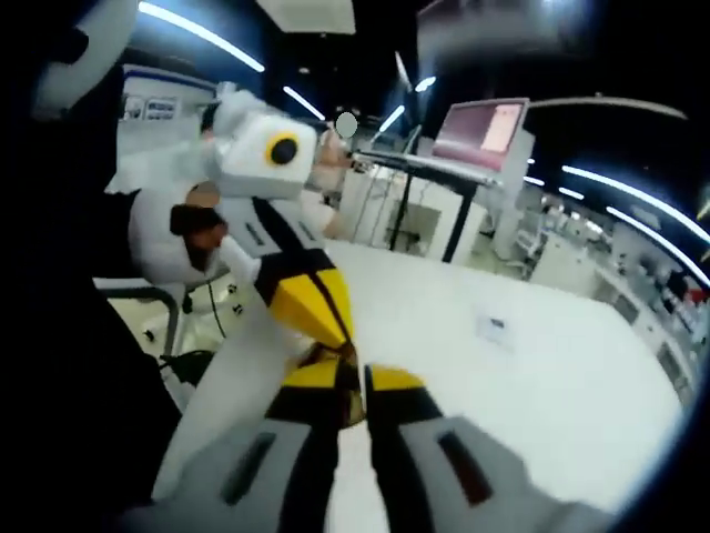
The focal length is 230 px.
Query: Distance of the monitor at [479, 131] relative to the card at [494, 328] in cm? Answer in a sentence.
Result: A straight line from the card at [494, 328] to the monitor at [479, 131] would be 52 cm long.
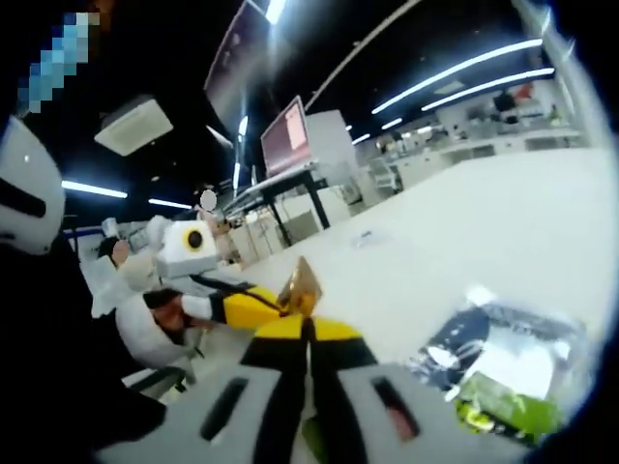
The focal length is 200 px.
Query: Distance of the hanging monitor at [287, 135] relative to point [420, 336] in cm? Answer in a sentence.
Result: A straight line from point [420, 336] to the hanging monitor at [287, 135] would be 71 cm long.
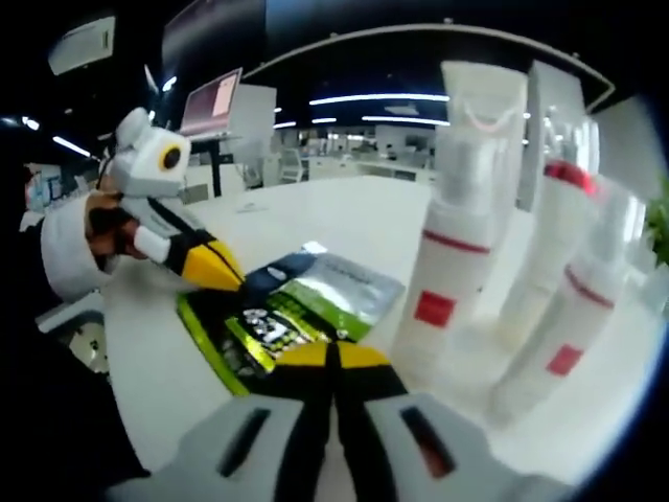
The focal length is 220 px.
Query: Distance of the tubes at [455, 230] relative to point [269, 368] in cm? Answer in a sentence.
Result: A straight line from point [269, 368] to the tubes at [455, 230] would be 12 cm long.
